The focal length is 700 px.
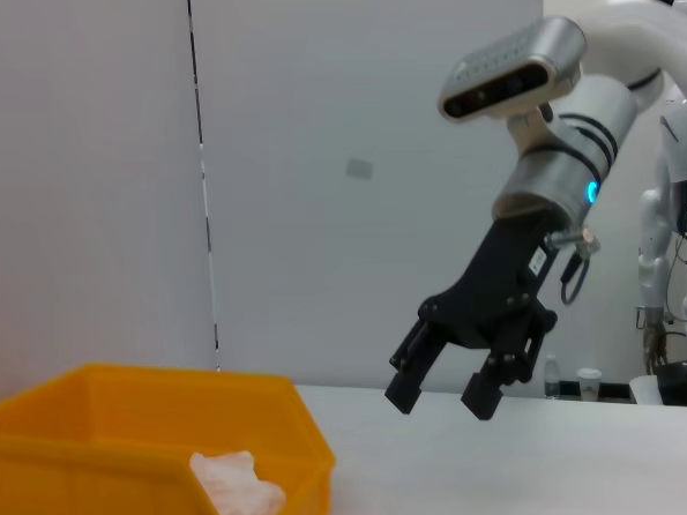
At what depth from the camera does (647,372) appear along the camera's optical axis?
2.372 metres

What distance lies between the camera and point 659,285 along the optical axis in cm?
229.4

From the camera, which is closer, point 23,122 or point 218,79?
point 23,122

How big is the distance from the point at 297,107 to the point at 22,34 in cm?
32.3

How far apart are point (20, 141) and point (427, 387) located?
51.3 cm

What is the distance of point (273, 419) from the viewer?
51.8cm

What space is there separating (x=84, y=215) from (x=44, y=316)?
0.346 feet

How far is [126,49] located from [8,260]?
27.1cm

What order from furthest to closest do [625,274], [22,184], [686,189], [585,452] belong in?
[625,274]
[686,189]
[585,452]
[22,184]

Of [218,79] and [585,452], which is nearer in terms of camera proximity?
[585,452]

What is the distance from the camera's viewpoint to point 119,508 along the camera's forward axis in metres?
0.418

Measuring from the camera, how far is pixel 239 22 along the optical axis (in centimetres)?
82.7

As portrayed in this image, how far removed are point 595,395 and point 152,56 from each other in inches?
87.49

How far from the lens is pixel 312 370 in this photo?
87.2 cm

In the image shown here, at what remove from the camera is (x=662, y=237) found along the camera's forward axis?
225.1 centimetres

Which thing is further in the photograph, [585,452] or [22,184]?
[585,452]

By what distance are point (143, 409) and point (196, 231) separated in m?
0.339

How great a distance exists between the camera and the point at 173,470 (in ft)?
1.294

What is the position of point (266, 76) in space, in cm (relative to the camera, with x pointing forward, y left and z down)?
(82.9, 9.1, -21.3)

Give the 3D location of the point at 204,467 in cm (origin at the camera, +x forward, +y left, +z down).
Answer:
(50.1, 9.9, 14.9)

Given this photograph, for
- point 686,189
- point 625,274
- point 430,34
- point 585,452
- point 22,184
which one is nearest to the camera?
point 22,184

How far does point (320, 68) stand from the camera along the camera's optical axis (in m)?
0.811

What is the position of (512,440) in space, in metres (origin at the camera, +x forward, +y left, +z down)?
(0.678, -0.161, 0.175)
